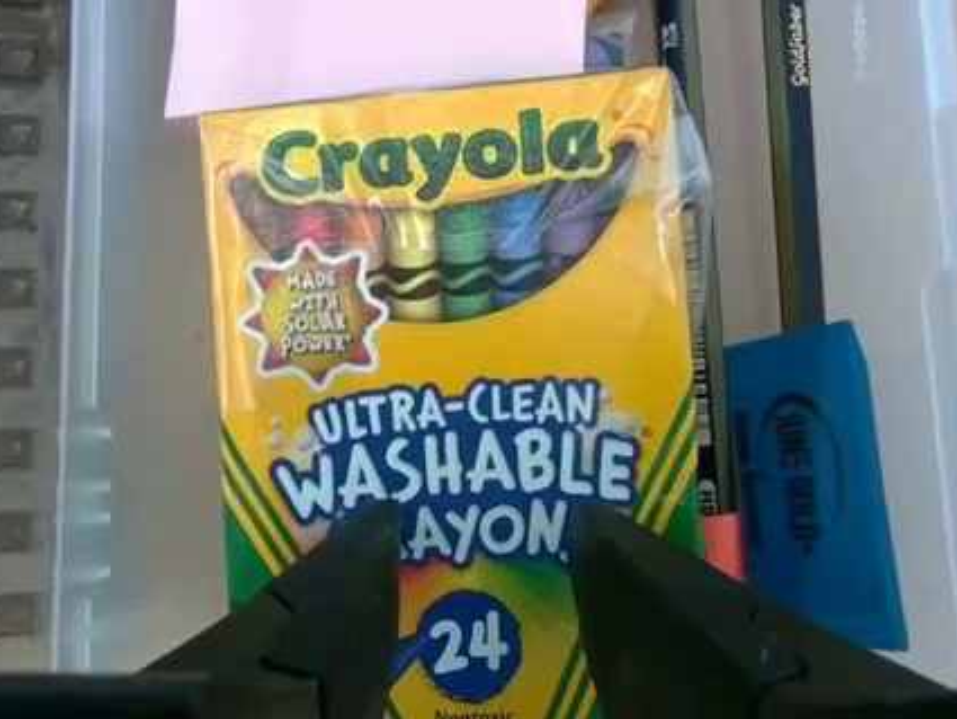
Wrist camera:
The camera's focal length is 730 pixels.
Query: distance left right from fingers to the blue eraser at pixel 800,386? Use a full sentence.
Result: The off-center distance of the blue eraser at pixel 800,386 from the gripper centerline is 2 inches right.
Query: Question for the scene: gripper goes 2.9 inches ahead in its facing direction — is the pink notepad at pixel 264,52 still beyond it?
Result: No.
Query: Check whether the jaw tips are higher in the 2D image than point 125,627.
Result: Yes.
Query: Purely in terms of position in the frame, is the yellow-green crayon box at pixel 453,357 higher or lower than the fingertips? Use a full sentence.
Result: In the frame, the yellow-green crayon box at pixel 453,357 appears higher than the fingertips.
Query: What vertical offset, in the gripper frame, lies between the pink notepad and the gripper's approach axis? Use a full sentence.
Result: Aligning the fingers with the pink notepad, as seen in the wrist camera, takes a vertical move of 3 inches up.
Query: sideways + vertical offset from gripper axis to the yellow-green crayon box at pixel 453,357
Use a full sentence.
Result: Lining up the fingers on the yellow-green crayon box means moving them 0 inches left and 1 inch up.
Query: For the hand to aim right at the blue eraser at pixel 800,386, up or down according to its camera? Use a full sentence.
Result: To point straight at the blue eraser at pixel 800,386, the robot's hand shifts in its camera picture up.
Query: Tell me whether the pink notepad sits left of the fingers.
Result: Yes.
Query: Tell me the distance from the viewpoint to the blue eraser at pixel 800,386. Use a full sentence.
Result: The image puts the blue eraser at pixel 800,386 at a depth of 5 inches.
